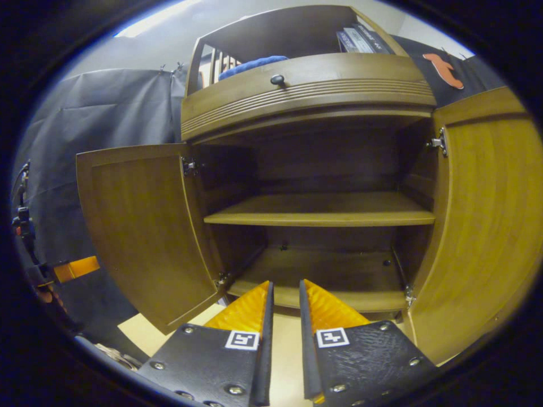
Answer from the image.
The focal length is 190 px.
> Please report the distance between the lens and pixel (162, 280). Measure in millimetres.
around 286 mm
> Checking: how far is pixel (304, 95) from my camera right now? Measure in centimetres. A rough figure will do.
around 24 cm
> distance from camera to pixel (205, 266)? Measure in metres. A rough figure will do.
around 0.39 m
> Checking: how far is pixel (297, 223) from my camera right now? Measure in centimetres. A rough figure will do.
around 32 cm
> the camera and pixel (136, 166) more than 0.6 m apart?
no
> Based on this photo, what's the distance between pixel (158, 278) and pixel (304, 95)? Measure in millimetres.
around 455 mm
